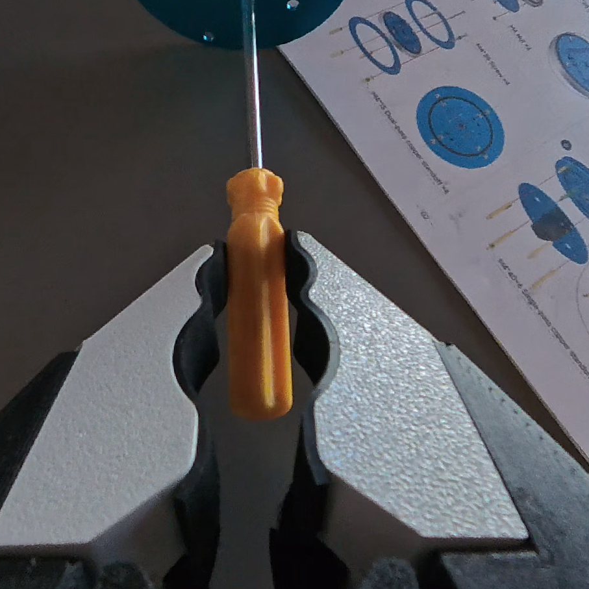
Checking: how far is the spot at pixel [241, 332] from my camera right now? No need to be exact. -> 0.13 meters
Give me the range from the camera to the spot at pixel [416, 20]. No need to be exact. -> 0.23 meters
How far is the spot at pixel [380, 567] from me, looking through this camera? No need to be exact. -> 0.06 meters
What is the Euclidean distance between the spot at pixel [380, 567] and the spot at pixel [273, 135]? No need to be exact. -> 0.17 meters
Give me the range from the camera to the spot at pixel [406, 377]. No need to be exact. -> 0.09 meters
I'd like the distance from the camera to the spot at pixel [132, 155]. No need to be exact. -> 0.18 meters
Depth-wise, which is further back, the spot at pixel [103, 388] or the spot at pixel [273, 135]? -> the spot at pixel [273, 135]
